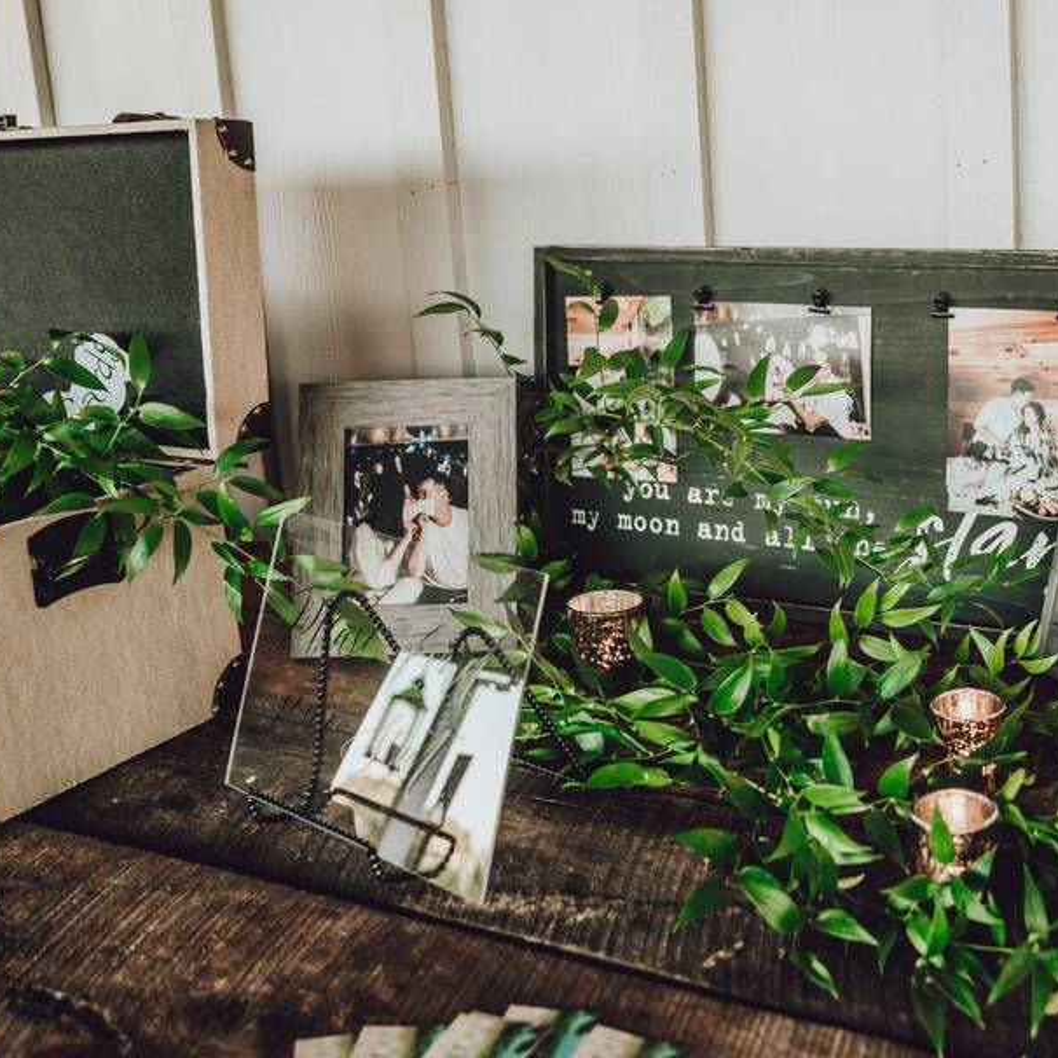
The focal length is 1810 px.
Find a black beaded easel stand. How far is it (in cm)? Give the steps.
Location: (318, 753)
Edges: (262, 823), (500, 652)
Size in pixels = sqrt((500 - 262)^2 + (823 - 652)^2) = 293 px
Actual size ≈ 19.0 cm
Distance = focal length * actual size / size in pixels = 1810 * 19.0 / 293 = 117.4 cm
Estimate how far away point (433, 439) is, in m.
1.45
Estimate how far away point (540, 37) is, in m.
1.48
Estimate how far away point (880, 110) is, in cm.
136.1
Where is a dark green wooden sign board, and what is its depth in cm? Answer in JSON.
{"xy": [887, 404], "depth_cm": 137.4}
